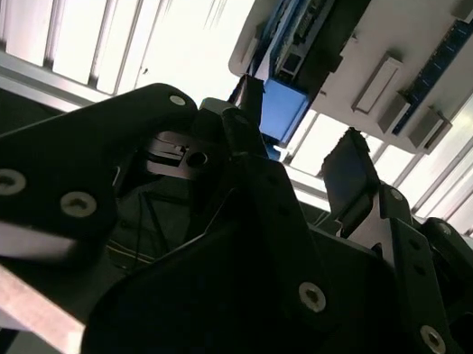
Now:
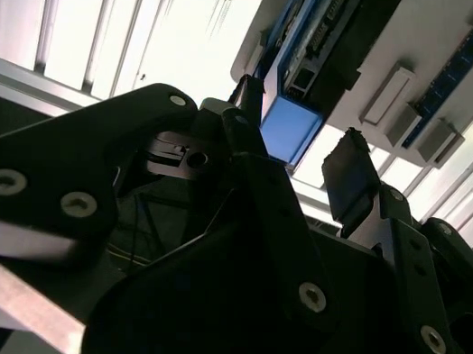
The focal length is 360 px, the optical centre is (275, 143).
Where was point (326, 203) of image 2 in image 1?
[321, 191]
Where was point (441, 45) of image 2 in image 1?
[428, 36]
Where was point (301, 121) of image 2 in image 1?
[290, 101]
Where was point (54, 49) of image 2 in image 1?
[61, 45]
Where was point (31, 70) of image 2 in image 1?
[40, 66]
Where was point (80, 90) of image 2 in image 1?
[86, 84]
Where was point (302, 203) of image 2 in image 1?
[297, 189]
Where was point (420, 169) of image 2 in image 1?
[411, 157]
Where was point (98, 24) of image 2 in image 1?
[103, 22]
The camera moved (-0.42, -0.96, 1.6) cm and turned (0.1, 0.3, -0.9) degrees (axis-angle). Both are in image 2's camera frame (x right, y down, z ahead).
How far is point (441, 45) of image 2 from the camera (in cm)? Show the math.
Match in image 1: (428, 36)
Lens distortion: small
With the camera's turn undone = (428, 36) rotated by (-0.1, -0.3, 0.9) degrees = (427, 39)
Disparity in x = 427 - 441 = -14 px
Pixels from centre = 427 - 275 = 152 px
Depth = (focal length * move right - pixels from centre * move ahead) / disparity = (360 * (-0.42) - 152 * 1.6) / (-14) = (-151.2 - 243.2) / (-14) = -394.4 / (-14) = 28.2 cm
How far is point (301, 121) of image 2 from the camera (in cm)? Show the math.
Match in image 1: (290, 101)
Lens distortion: small
With the camera's turn undone = (290, 101) rotated by (-0.1, -0.3, 0.9) degrees = (289, 102)
Disparity in y = 102 - 121 = -19 px
Pixels from centre = 102 - 143 = -41 px
Depth = (focal length * move down - pixels from centre * move ahead) / disparity = (360 * (-0.96) - (-41) * 1.6) / (-19) = (-345.6 - (-65.6)) / (-19) = -280 / (-19) = 14.7 cm
